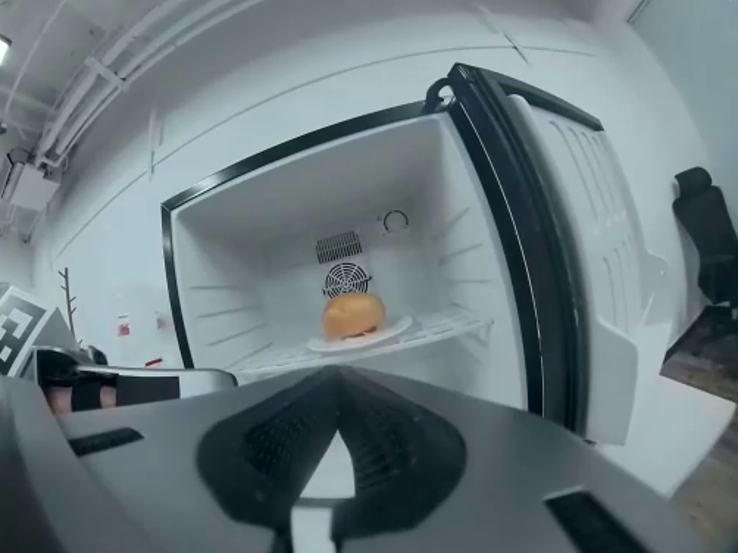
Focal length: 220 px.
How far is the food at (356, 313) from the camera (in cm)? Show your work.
Actual span ≈ 8.4 cm
Opposite edges: (322, 319), (383, 310)
Apparent span = √((383 - 322)² + (319 - 310)²) = 62 px
Distance = focal length × actual span / apparent span = 220 × 8.4 / 62 = 29.8 cm
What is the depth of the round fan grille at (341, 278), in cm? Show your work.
Actual span ≈ 8.1 cm
Opposite edges: (325, 282), (367, 274)
Apparent span = √((367 - 325)² + (282 - 274)²) = 43 px
Distance = focal length × actual span / apparent span = 220 × 8.1 / 43 = 41.4 cm
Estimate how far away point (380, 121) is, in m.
0.218
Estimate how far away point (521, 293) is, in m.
0.173
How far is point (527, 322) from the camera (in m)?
0.170
